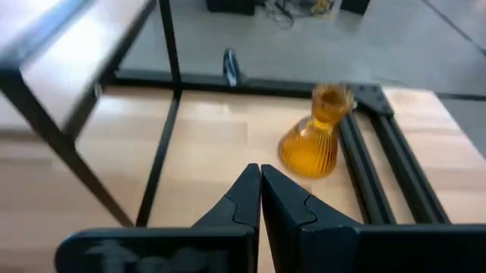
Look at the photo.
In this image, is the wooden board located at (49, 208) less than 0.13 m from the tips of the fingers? no
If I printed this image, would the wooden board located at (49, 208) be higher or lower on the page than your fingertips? lower
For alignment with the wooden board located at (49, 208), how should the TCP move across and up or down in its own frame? left 0.192 m, then down 0.091 m
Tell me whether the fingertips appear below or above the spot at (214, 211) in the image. above
